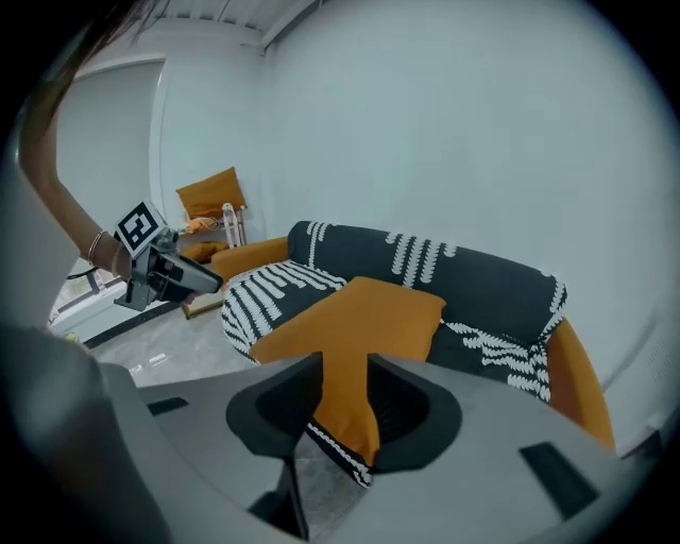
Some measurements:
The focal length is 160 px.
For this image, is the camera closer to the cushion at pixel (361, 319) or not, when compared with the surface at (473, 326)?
Yes
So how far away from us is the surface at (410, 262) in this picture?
0.674m
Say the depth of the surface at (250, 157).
1.246m
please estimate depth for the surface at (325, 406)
0.244m
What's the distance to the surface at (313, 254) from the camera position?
1.070m
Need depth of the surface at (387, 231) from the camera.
0.790m
